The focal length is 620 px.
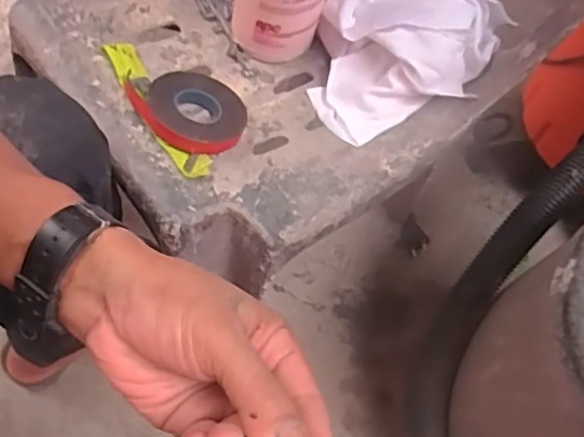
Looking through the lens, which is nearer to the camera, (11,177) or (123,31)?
(11,177)

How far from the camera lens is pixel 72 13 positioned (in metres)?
0.539

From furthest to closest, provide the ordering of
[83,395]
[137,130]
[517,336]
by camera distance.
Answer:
1. [83,395]
2. [517,336]
3. [137,130]

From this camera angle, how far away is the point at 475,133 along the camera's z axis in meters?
1.010

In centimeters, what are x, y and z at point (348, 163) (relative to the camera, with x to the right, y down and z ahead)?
(4.4, -4.4, 52.4)

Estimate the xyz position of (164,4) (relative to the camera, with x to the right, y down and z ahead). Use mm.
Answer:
(-120, -199, 592)

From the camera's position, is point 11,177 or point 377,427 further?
point 377,427

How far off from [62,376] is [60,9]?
464 mm

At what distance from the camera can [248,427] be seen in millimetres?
241

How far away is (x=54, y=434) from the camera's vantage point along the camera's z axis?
29.21 inches

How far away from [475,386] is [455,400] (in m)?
0.043

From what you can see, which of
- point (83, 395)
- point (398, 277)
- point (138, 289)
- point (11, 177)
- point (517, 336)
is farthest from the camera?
point (398, 277)

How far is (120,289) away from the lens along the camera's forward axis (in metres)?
0.276

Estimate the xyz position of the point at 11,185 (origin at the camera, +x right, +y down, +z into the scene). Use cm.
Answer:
(-14.5, -1.8, 31.0)

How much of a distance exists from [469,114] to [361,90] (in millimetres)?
91

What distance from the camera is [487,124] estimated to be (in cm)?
99.3

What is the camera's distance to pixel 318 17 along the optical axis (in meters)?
0.575

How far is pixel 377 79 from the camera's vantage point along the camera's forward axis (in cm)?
56.1

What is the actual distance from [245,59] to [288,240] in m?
0.200

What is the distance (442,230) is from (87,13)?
24.12 inches

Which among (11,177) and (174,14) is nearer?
(11,177)

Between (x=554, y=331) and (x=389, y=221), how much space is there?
0.423 m

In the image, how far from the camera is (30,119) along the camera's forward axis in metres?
0.393
